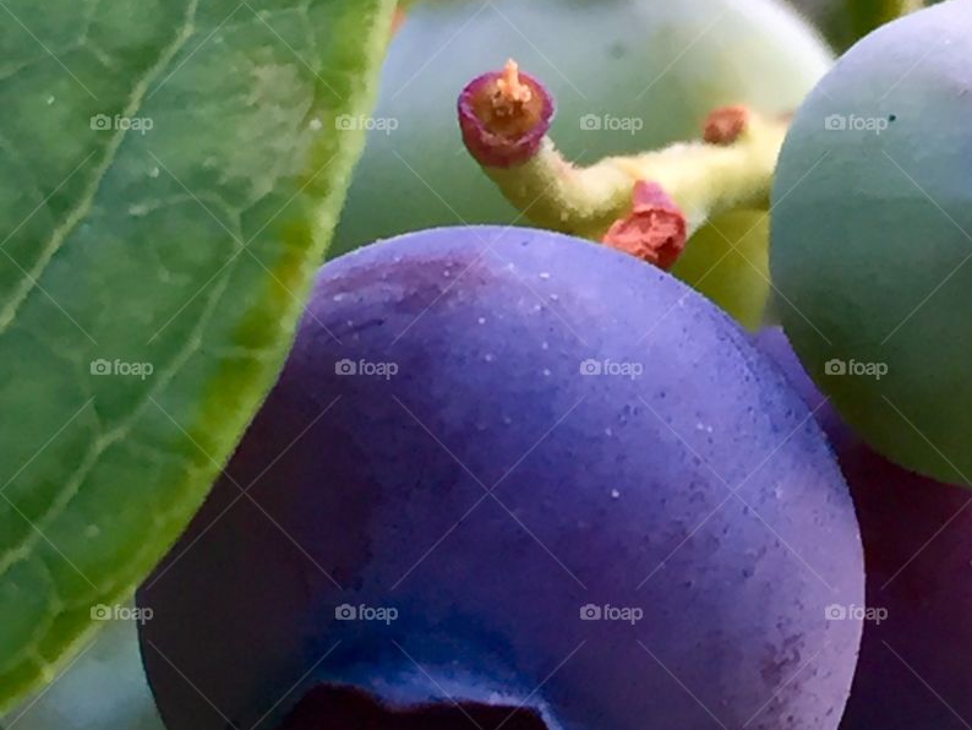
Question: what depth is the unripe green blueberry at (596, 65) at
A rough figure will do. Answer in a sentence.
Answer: The distance from the camera to the unripe green blueberry at (596, 65) is 8 cm.

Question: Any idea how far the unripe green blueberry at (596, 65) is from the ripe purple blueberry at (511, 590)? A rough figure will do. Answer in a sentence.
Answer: The 3D distance between the unripe green blueberry at (596, 65) and the ripe purple blueberry at (511, 590) comes to 3 cm.

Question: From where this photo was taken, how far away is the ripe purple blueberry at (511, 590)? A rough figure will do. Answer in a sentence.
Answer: Measured from the camera, the ripe purple blueberry at (511, 590) is 5 cm away.

